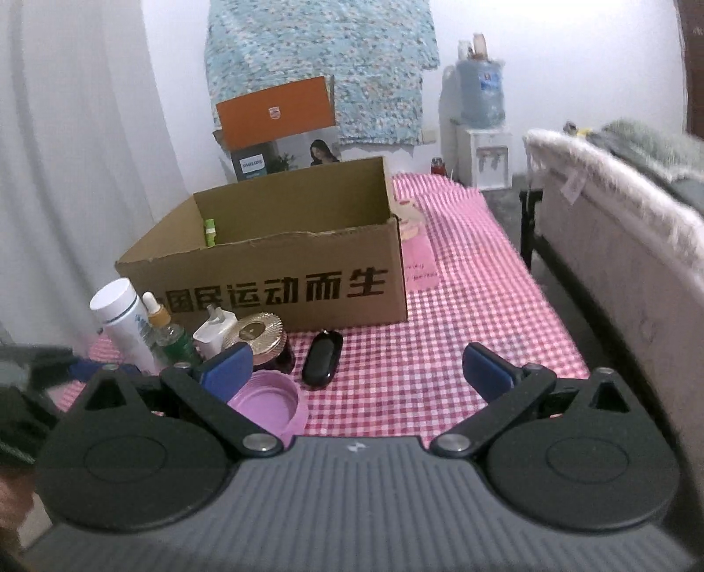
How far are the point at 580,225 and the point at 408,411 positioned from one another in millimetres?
571

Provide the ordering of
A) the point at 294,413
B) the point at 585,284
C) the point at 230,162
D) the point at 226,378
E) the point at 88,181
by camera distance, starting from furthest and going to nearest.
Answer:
the point at 230,162 > the point at 88,181 > the point at 585,284 > the point at 294,413 > the point at 226,378

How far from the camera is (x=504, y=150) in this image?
161.8cm

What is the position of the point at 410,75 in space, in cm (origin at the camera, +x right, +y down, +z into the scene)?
(29.4, -112.6, 163.3)

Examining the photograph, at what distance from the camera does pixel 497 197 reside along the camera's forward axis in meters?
1.65

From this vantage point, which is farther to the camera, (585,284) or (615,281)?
(585,284)

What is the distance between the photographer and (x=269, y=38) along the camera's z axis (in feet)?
4.95

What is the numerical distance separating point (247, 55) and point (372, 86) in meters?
0.78

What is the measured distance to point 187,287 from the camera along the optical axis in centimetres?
29.8

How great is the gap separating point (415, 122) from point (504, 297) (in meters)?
1.74

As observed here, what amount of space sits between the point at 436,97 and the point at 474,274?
172.1 cm

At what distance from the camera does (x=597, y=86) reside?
4.874 feet

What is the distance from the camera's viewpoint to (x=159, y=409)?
0.236 ft

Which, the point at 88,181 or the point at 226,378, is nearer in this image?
the point at 226,378

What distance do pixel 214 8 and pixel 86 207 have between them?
55.66 inches

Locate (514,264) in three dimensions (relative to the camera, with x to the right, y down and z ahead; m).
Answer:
(0.182, -0.008, 0.357)

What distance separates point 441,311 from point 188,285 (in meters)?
0.25

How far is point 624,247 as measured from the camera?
0.41 m

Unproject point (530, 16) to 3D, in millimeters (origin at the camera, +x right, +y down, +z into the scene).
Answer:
(1036, -1543, 1323)

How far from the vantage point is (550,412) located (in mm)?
72

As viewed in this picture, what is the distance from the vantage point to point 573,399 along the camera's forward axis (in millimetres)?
64

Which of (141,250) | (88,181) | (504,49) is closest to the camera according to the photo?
(141,250)

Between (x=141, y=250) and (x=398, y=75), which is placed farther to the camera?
(x=398, y=75)
